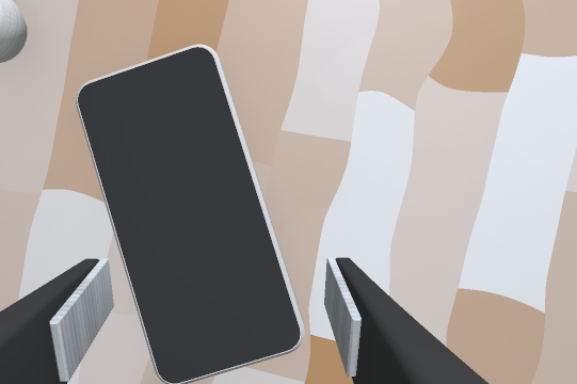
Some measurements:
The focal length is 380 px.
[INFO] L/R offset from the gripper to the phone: 1.8 cm left
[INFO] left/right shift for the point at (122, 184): 4.9 cm left
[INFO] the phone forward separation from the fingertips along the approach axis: 5.5 cm
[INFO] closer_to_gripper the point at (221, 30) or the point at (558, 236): the point at (221, 30)
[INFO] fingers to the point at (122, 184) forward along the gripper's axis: 6.2 cm
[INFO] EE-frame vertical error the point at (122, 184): 1.4 cm up
